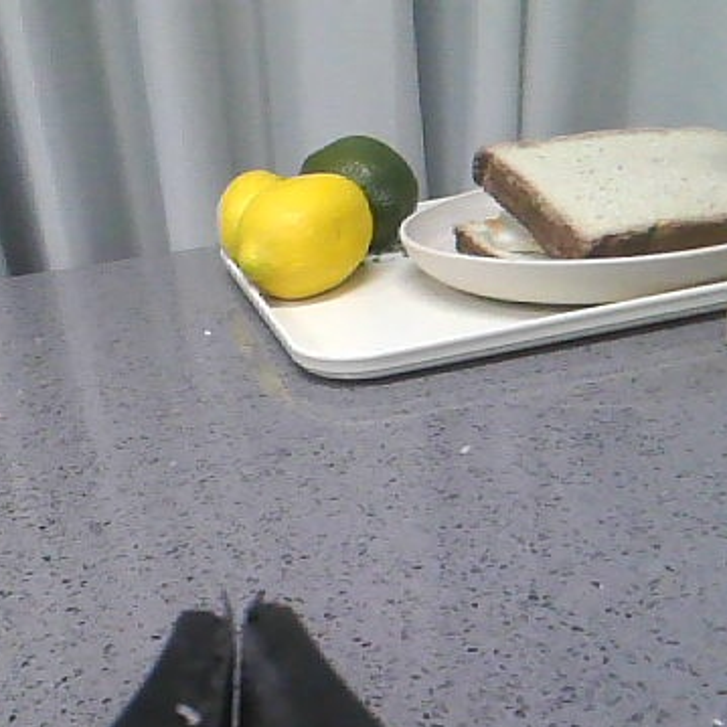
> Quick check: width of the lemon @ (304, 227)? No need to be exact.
3 inches
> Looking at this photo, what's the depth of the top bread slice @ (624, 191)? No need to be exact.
18 inches
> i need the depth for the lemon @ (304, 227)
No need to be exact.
20 inches
